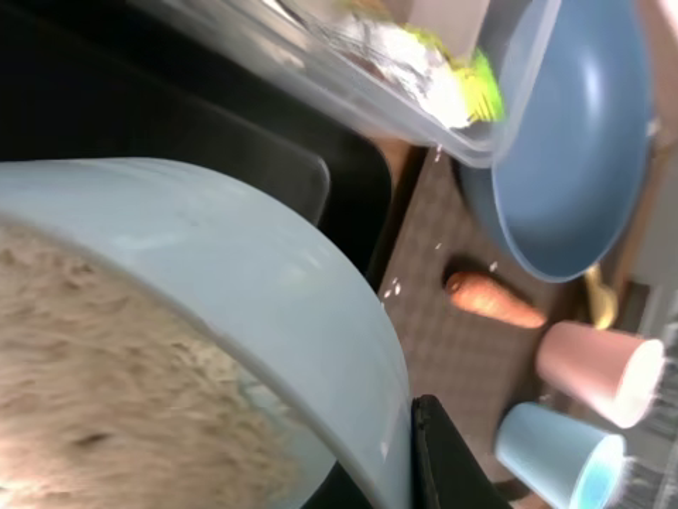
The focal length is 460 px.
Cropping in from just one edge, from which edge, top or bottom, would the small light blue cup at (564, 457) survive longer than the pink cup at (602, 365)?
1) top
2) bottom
1

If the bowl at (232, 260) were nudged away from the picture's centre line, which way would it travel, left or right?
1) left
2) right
1

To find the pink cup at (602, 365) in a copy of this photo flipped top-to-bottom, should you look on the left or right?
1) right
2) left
1

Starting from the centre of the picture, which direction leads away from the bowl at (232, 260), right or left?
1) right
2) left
1

